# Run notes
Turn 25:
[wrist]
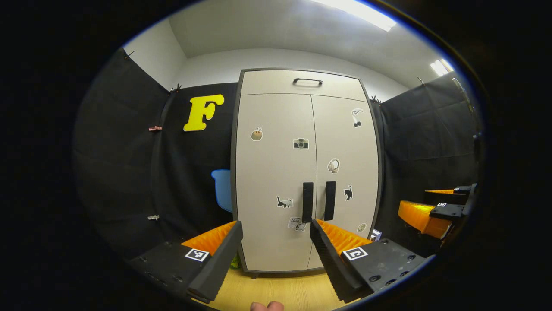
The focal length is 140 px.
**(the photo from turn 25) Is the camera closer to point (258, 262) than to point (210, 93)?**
Yes

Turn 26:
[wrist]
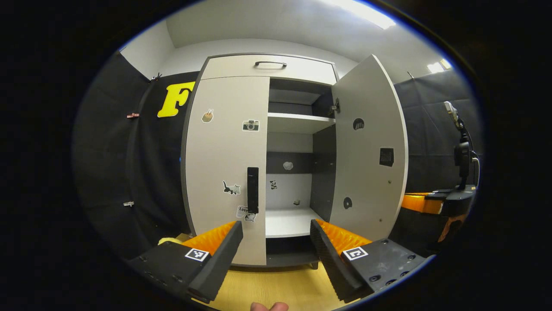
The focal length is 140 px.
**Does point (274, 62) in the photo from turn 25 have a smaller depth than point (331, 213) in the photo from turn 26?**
No

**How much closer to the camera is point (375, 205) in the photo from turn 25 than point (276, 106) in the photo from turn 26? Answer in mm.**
311

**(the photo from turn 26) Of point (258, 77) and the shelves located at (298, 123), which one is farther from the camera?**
shelves located at (298, 123)

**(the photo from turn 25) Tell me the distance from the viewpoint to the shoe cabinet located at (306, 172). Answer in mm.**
419

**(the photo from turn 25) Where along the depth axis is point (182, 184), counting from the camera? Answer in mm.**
701

